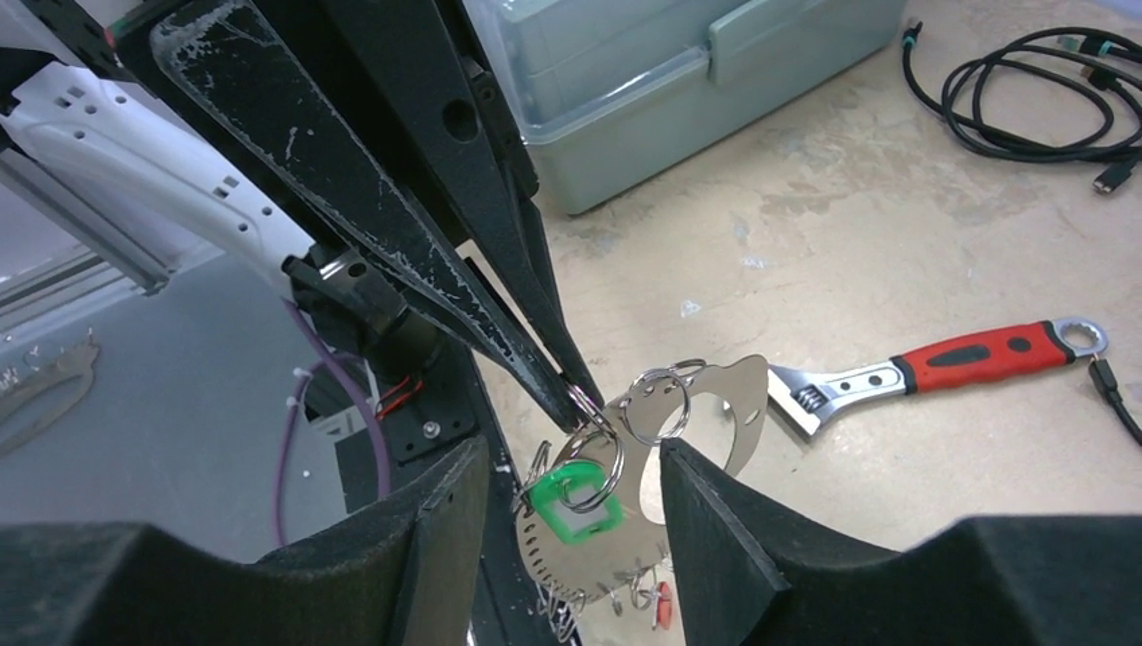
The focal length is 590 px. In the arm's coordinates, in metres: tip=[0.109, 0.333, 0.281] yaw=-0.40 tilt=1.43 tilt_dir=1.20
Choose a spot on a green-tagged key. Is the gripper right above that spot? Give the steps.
Green-tagged key: at (577, 478)
Spot straight below the gripper: (592, 467)
Error right in the image ≈ -0.004 m
Error up in the image ≈ -0.004 m
Image right, in the arm's axes = (cos(yaw), sin(yaw)) = (cos(-0.40), sin(-0.40)) = (0.921, -0.389)
Image up, in the arm's axes = (-sin(yaw), cos(yaw)) = (0.389, 0.921)
Move = error right × image right + error up × image up = -0.004 × (0.921, -0.389) + (-0.004) × (0.389, 0.921) = (-0.005, -0.002) m
New position = tip + move = (0.109, 0.333) + (-0.005, -0.002) = (0.104, 0.331) m
Distance to move = √((-0.005)² + (-0.002)²) = 0.005 m
Lined up (within 0.02 m)? 0.005 < 0.02, so yes
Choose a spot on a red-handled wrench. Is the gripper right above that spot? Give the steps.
Red-handled wrench: at (993, 355)
Spot straight below the gripper: (592, 467)
Error right in the image ≈ 0.230 m
Error up in the image ≈ 0.145 m
Image right, in the arm's axes = (cos(yaw), sin(yaw)) = (cos(-0.40), sin(-0.40)) = (0.921, -0.389)
Image up, in the arm's axes = (-sin(yaw), cos(yaw)) = (0.389, 0.921)
Move = error right × image right + error up × image up = 0.230 × (0.921, -0.389) + 0.145 × (0.389, 0.921) = (0.268, 0.044) m
New position = tip + move = (0.109, 0.333) + (0.268, 0.044) = (0.377, 0.377) m
Distance to move = √(0.268² + 0.044²) = 0.272 m
Lined up (within 0.02 m)? 0.272 ≥ 0.02, so no
